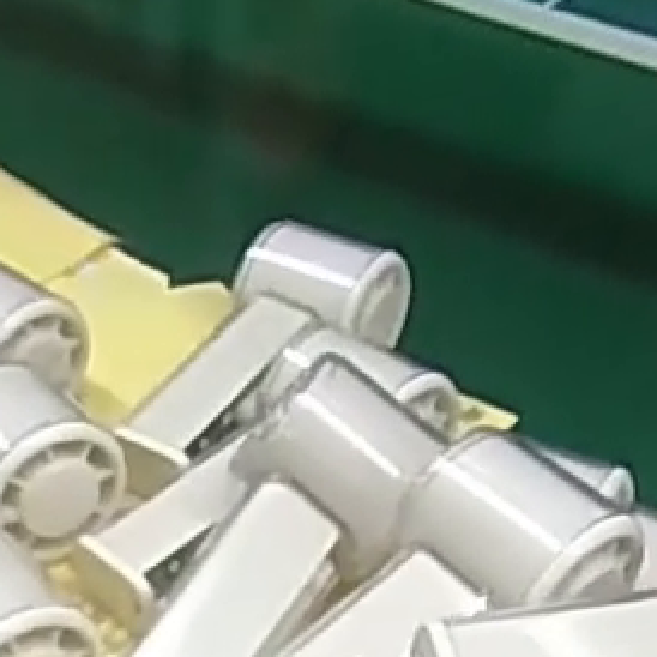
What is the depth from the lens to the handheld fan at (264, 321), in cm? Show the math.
Edge pixels: (340, 236), (180, 462)
True size across the view ≈ 11.3 cm
Size in pixels = √((340 - 180)² + (462 - 236)²) = 277 px
Focal length ≈ 1520 px
Distance from the camera = focal length · true size / size in pixels = 1520 · 11.3 / 277 = 62.0 cm
